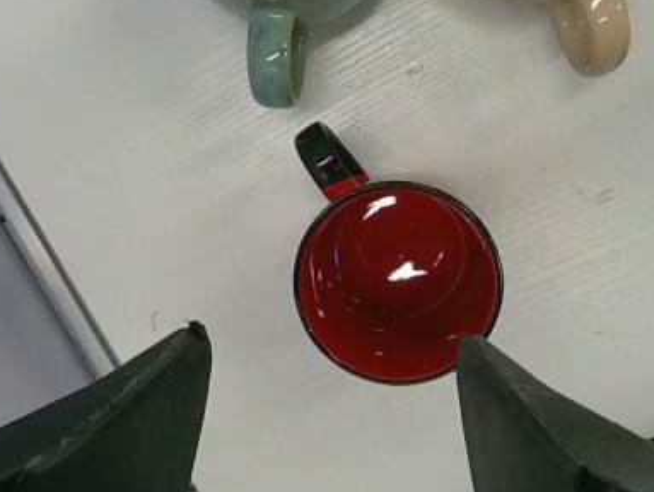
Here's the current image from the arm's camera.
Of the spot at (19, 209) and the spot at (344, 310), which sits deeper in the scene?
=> The spot at (19, 209)
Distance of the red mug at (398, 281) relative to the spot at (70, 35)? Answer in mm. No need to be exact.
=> 221mm
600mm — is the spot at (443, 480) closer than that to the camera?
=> Yes
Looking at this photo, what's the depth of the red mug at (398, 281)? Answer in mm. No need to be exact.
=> 365mm
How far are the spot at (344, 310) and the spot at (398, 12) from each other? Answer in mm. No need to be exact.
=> 154mm
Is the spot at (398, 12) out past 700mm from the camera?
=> No
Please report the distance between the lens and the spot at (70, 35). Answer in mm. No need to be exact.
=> 369mm
